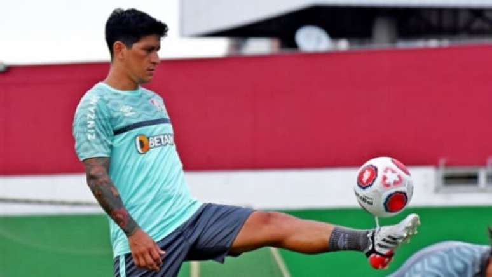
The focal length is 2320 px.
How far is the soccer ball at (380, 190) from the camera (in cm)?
962.5
